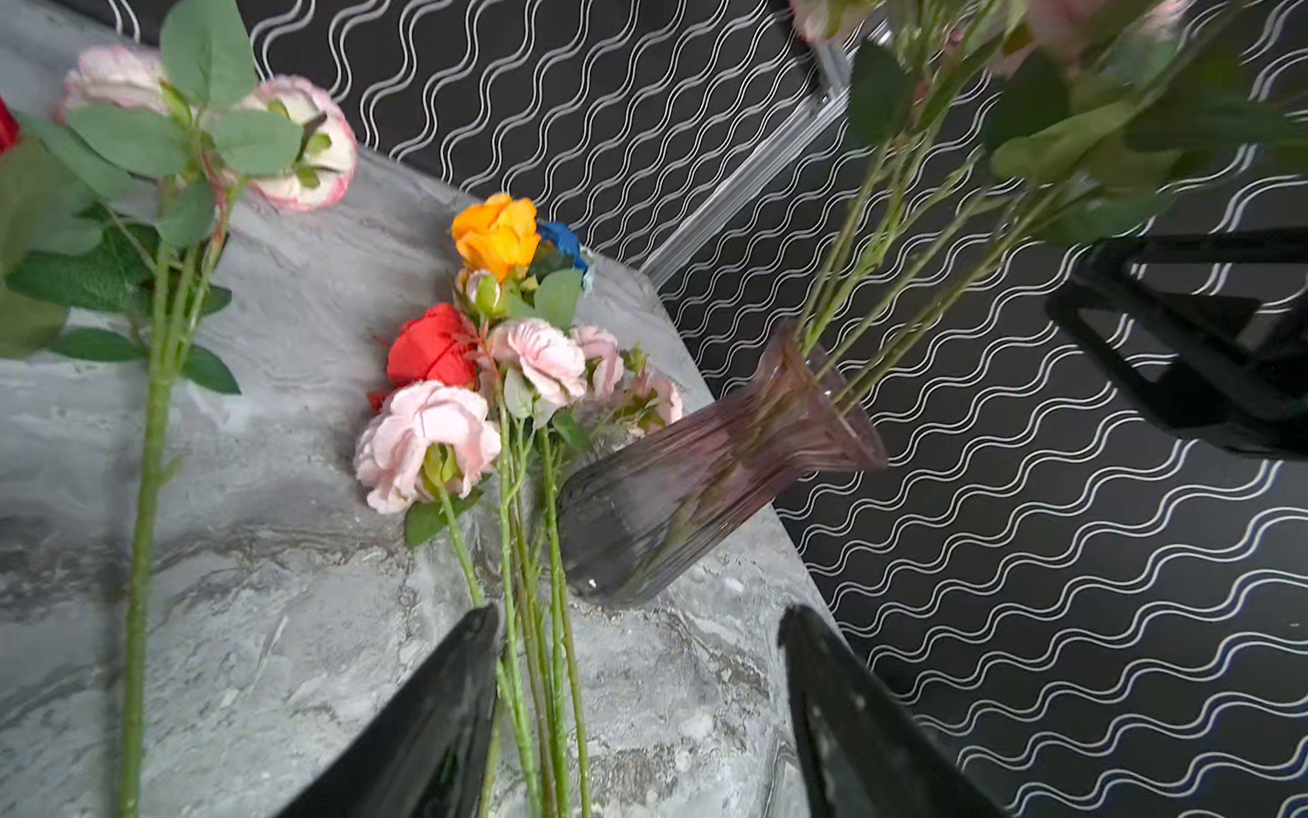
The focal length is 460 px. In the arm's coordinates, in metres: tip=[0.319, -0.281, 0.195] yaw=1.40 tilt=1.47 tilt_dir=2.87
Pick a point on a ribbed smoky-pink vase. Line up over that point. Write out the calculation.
Ribbed smoky-pink vase: at (656, 501)
Spot straight below the gripper: below the picture
Error right in the picture: about 0.097 m
Error up in the picture: about 0.150 m
Picture right, in the arm's axes = (cos(yaw), sin(yaw)) = (cos(1.40), sin(1.40)) = (0.170, 0.985)
Picture up, in the arm's axes = (-sin(yaw), cos(yaw)) = (-0.985, 0.170)
Move = error right * picture right + error up * picture up = 0.097 * (0.170, 0.985) + 0.150 * (-0.985, 0.170) = (-0.131, 0.121) m
Target = tip + move = (0.319, -0.281) + (-0.131, 0.121) = (0.188, -0.160) m
Length of the move = sqrt((-0.131)^2 + 0.121^2) = 0.178 m
Already lined up (within 0.02 m)? 0.178 >= 0.02, so no
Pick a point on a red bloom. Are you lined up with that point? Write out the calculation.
Red bloom: at (433, 345)
Spot straight below the gripper: below the picture
Error right in the picture: about -0.056 m
Error up in the picture: about 0.202 m
Picture right, in the arm's axes = (cos(yaw), sin(yaw)) = (cos(1.40), sin(1.40)) = (0.170, 0.985)
Picture up, in the arm's axes = (-sin(yaw), cos(yaw)) = (-0.985, 0.170)
Move = error right * picture right + error up * picture up = -0.056 * (0.170, 0.985) + 0.202 * (-0.985, 0.170) = (-0.208, -0.021) m
Target = tip + move = (0.319, -0.281) + (-0.208, -0.021) = (0.111, -0.302) m
Length of the move = sqrt((-0.208)^2 + (-0.021)^2) = 0.209 m
Lined up (within 0.02 m)? 0.209 >= 0.02, so no
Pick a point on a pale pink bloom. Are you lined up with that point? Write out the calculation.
Pale pink bloom: at (524, 342)
Spot straight below the gripper: below the picture
Error right in the picture: about -0.017 m
Error up in the picture: about 0.199 m
Picture right, in the arm's axes = (cos(yaw), sin(yaw)) = (cos(1.40), sin(1.40)) = (0.170, 0.985)
Picture up, in the arm's axes = (-sin(yaw), cos(yaw)) = (-0.985, 0.170)
Move = error right * picture right + error up * picture up = -0.017 * (0.170, 0.985) + 0.199 * (-0.985, 0.170) = (-0.199, 0.017) m
Target = tip + move = (0.319, -0.281) + (-0.199, 0.017) = (0.120, -0.264) m
Length of the move = sqrt((-0.199)^2 + 0.017^2) = 0.200 m
Lined up (within 0.02 m)? 0.200 >= 0.02, so no
